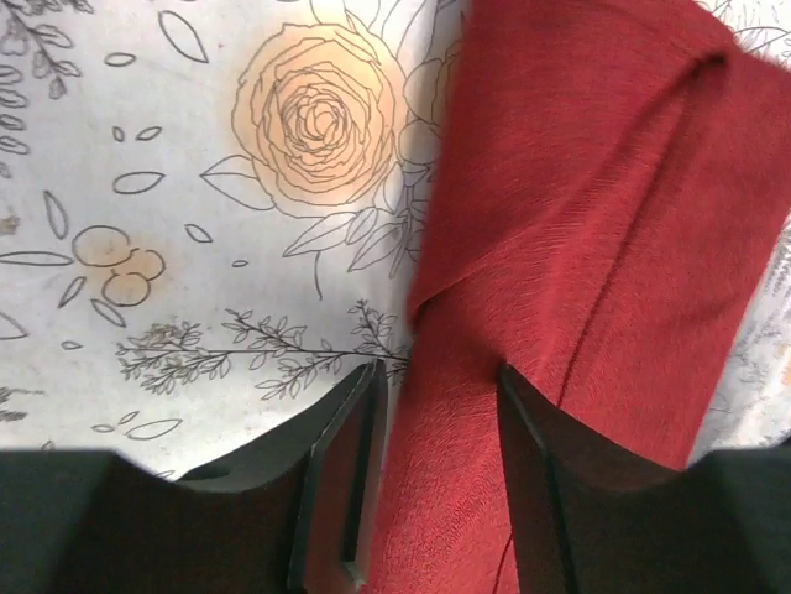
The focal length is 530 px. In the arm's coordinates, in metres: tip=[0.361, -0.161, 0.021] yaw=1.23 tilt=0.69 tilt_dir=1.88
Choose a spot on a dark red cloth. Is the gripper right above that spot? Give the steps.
Dark red cloth: pixel (632, 135)
Going straight down, the gripper lands at: (435, 369)
Offset right in the picture: about 0.071 m
Offset up in the picture: about 0.057 m
Picture right, in the arm's axes = (cos(yaw), sin(yaw)) = (cos(1.23), sin(1.23)) = (0.334, 0.942)
Picture up, in the arm's axes = (-sin(yaw), cos(yaw)) = (-0.942, 0.334)
Move = offset right * picture right + offset up * picture up = 0.071 * (0.334, 0.942) + 0.057 * (-0.942, 0.334) = (-0.030, 0.086) m
New position = tip + move = (0.361, -0.161) + (-0.030, 0.086) = (0.331, -0.075) m
Length of the move = sqrt((-0.030)^2 + 0.086^2) = 0.091 m
Lined up (within 0.02 m)? 0.091 >= 0.02, so no
